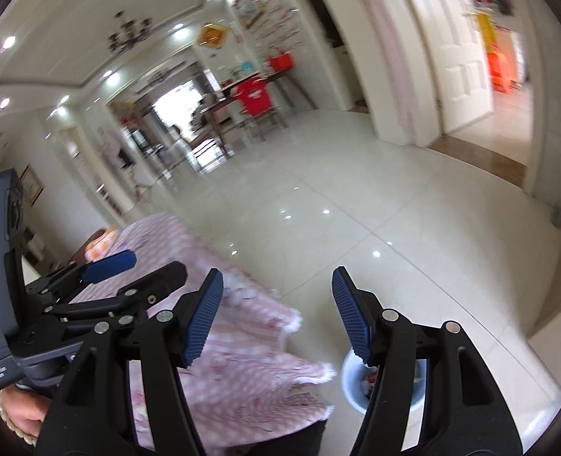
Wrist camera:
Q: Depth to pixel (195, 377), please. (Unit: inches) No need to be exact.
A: Around 9 in.
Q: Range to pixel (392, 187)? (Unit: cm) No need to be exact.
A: About 119 cm.
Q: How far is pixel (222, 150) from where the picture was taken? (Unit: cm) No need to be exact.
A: 282 cm, roughly.
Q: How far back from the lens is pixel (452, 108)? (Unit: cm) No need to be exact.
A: It's 114 cm away.
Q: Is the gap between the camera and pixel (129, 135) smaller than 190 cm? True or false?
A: false
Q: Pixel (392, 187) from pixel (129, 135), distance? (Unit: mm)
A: They're about 4519 mm apart.
